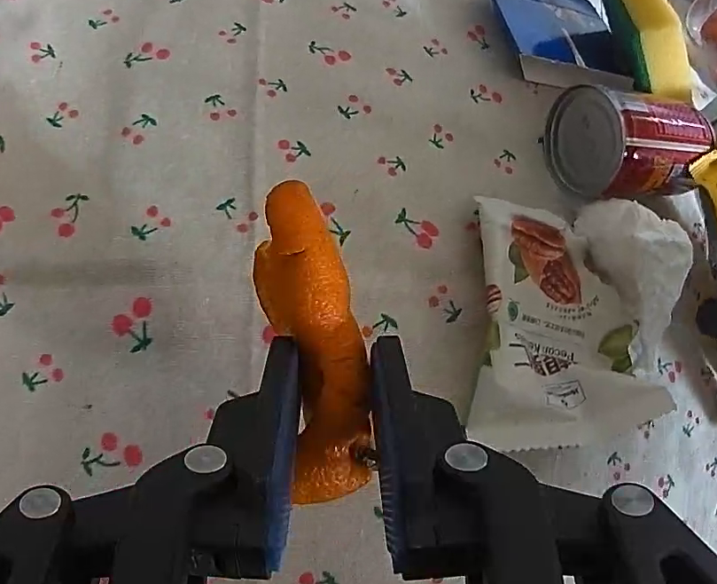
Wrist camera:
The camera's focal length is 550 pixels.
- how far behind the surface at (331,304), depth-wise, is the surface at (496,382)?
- By about 6.5 centimeters.
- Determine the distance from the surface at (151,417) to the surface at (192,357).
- Somewhere around 2.3 centimeters.
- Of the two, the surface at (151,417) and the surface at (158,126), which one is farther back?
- the surface at (158,126)
